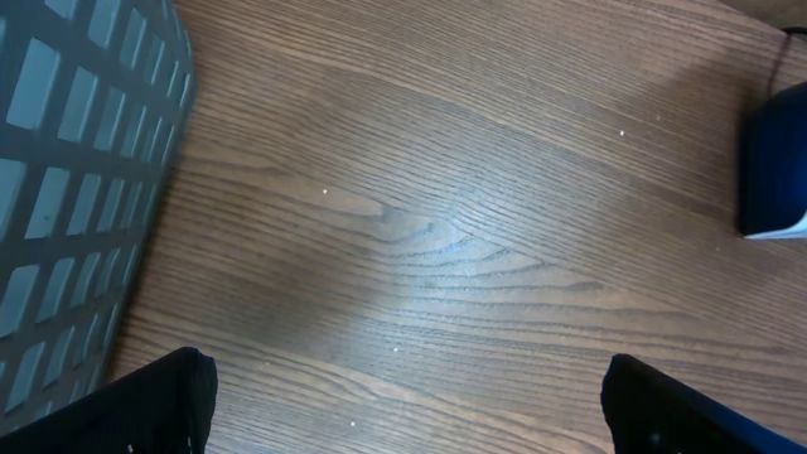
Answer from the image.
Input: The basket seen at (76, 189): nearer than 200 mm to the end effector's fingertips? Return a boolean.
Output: true
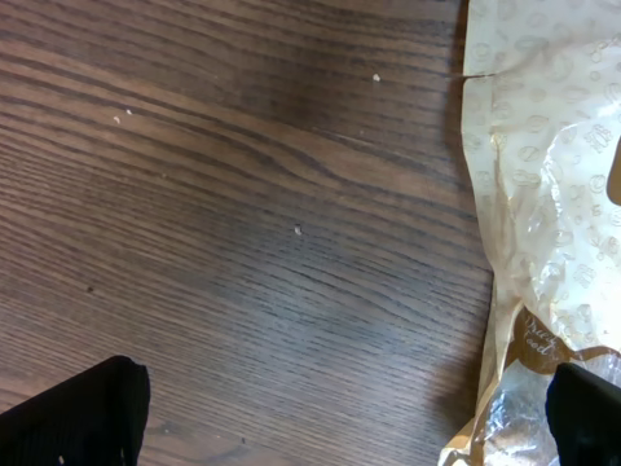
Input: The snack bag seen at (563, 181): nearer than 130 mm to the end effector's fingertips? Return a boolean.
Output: true
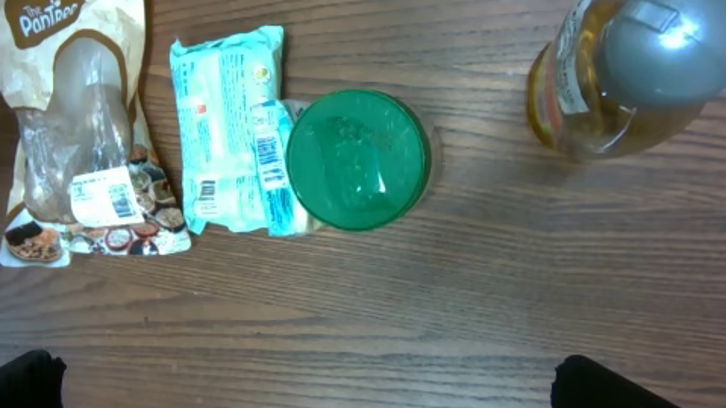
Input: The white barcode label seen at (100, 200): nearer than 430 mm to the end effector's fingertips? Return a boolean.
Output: true
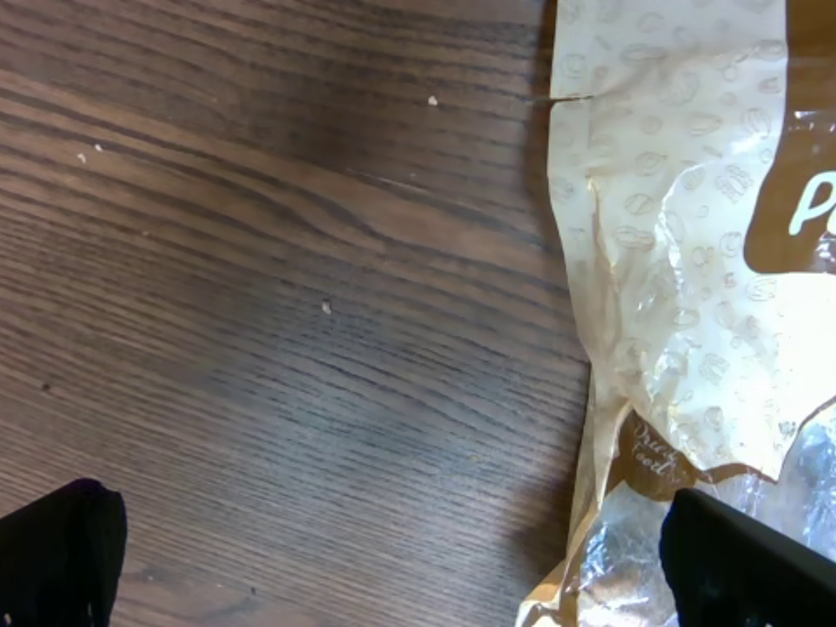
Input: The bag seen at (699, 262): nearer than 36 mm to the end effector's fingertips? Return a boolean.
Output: false
